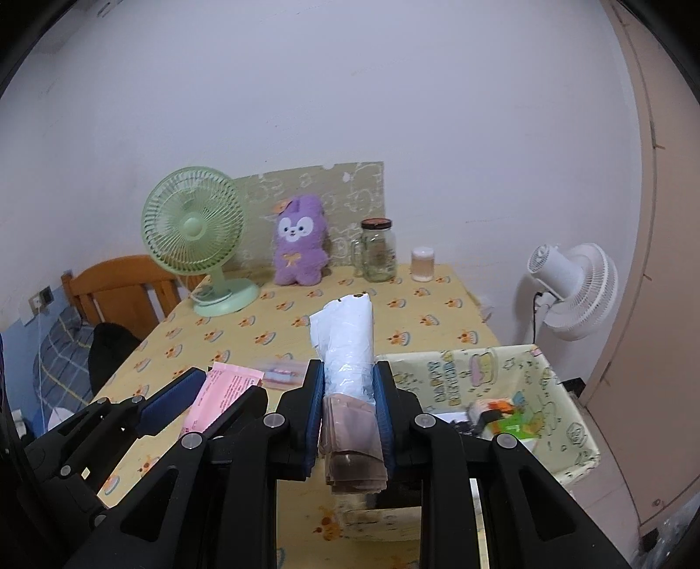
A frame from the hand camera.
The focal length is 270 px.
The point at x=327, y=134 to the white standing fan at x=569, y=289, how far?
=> ~75.4 cm
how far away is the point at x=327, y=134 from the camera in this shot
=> ~58.9 cm
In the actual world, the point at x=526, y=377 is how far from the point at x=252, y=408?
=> ~26.9 cm
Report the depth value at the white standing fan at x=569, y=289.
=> ~53.8 cm
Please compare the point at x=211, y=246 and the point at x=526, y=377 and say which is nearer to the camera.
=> the point at x=526, y=377
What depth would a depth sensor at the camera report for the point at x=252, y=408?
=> ~12.0 cm
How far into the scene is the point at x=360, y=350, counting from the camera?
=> ~12.3 cm
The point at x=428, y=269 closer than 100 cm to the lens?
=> yes
